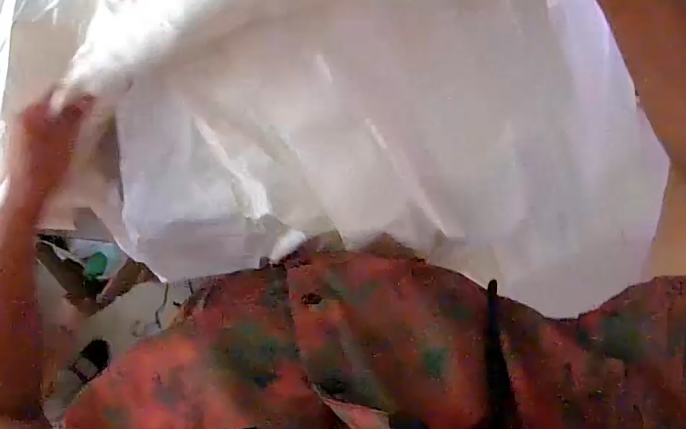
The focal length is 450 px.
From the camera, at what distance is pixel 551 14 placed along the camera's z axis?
40.8cm

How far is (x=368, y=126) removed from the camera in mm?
392

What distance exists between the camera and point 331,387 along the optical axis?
0.236m

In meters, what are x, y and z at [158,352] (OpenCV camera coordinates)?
(-0.125, 0.099, 0.286)

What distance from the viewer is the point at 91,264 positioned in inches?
40.89

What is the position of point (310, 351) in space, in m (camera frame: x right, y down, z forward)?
(-0.017, 0.082, 0.263)

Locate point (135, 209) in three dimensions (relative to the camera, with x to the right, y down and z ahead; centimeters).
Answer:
(-19.9, -0.4, 40.1)

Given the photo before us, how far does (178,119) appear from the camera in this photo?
1.251 feet

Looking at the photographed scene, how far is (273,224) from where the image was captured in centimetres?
40.3

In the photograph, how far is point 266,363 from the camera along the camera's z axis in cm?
26.0

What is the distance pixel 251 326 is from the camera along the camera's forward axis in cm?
29.1

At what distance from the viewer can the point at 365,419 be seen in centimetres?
20.9
